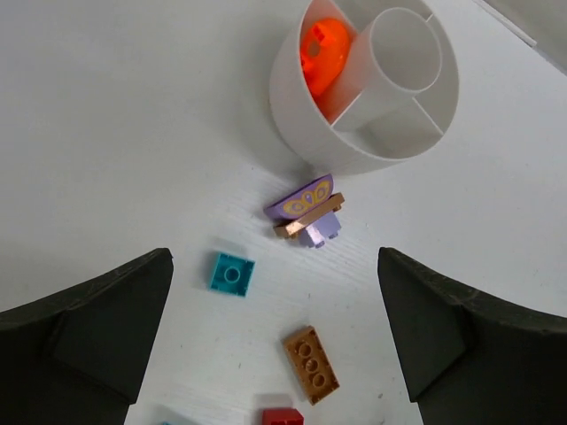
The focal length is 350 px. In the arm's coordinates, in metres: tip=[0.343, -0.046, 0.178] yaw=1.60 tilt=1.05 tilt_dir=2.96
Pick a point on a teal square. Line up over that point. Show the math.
Teal square: pixel (231, 273)
Spot straight below the gripper: (218, 258)
Gap right in the image ≈ 0.011 m
Gap up in the image ≈ -0.012 m
Image right, in the arm's axes = (cos(yaw), sin(yaw)) = (cos(1.60), sin(1.60)) = (-0.029, 1.000)
Image up, in the arm's axes = (-sin(yaw), cos(yaw)) = (-1.000, -0.029)
Move = gap right · image right + gap up · image up = 0.011 · (-0.029, 1.000) + (-0.012) · (-1.000, -0.029) = (0.012, 0.011) m
Goal = tip + move = (0.343, -0.046) + (0.012, 0.011) = (0.355, -0.035) m
Length of the move = √(0.012² + 0.011²) = 0.016 m
Lined up before the move (within 0.02 m)? 0.016 < 0.02, so yes
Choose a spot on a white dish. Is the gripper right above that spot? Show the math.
White dish: pixel (297, 133)
Spot straight below the gripper: (218, 258)
Gap right in the image ≈ 0.055 m
Gap up in the image ≈ 0.099 m
Image right, in the arm's axes = (cos(yaw), sin(yaw)) = (cos(1.60), sin(1.60)) = (-0.029, 1.000)
Image up, in the arm's axes = (-sin(yaw), cos(yaw)) = (-1.000, -0.029)
Move = gap right · image right + gap up · image up = 0.055 · (-0.029, 1.000) + 0.099 · (-1.000, -0.029) = (-0.101, 0.052) m
Goal = tip + move = (0.343, -0.046) + (-0.101, 0.052) = (0.242, 0.006) m
Length of the move = √((-0.101)² + 0.052²) = 0.114 m
Lined up (within 0.02 m)? 0.114 ≥ 0.02, so no
